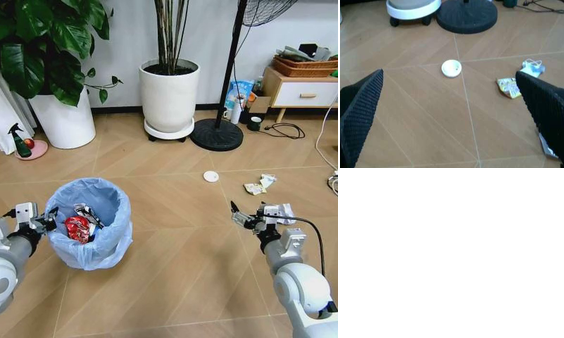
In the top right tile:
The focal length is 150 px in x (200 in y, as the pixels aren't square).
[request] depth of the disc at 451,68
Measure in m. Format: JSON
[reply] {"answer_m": 0.732}
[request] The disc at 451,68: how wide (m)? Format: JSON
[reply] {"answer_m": 0.097}
